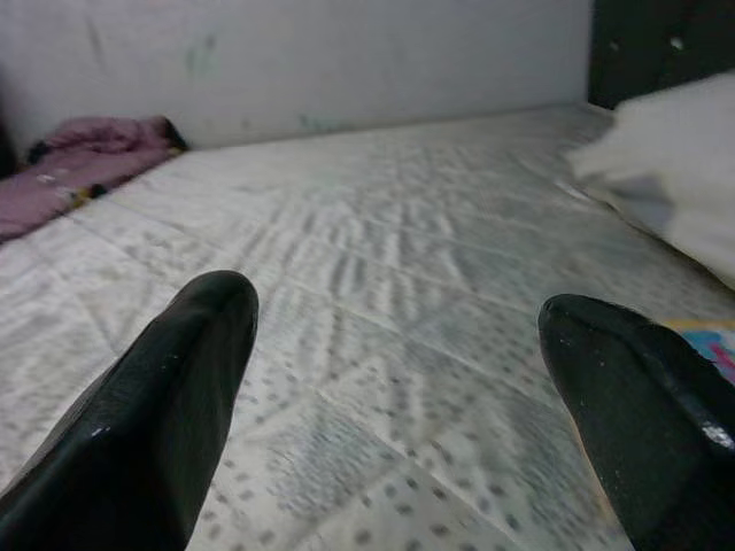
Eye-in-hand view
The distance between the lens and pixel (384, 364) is 15.2in.
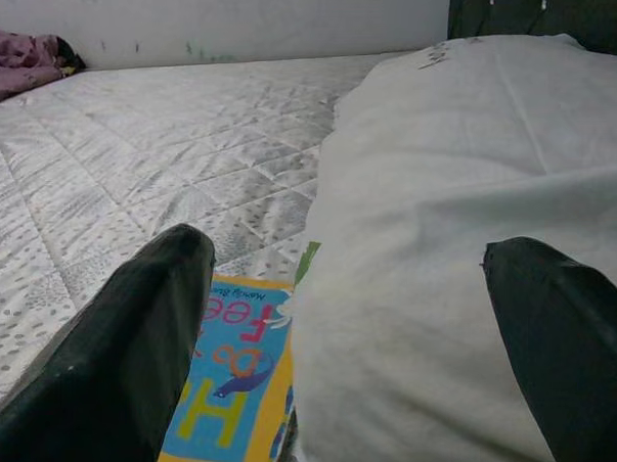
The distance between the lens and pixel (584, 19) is 19.5in.
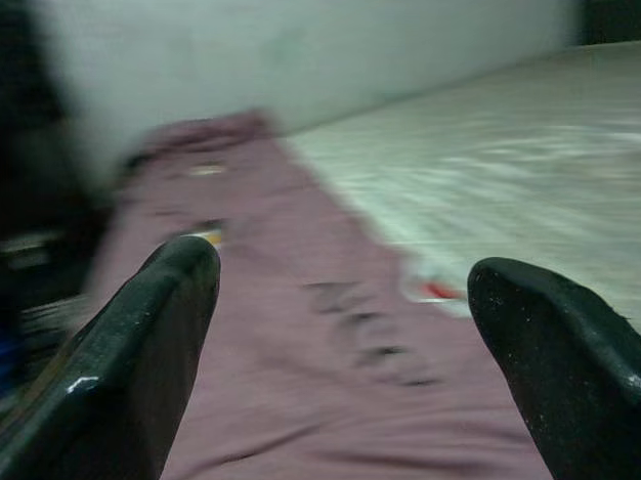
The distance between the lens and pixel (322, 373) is 12.5in.
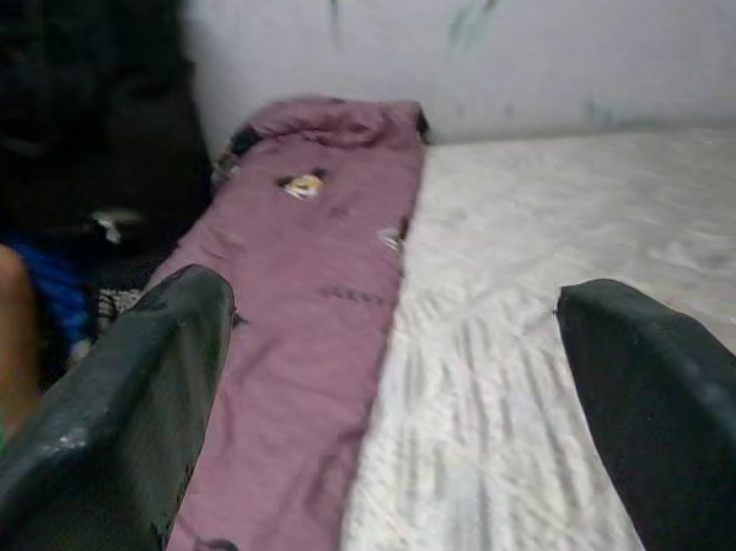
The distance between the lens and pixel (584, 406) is 3.8in.
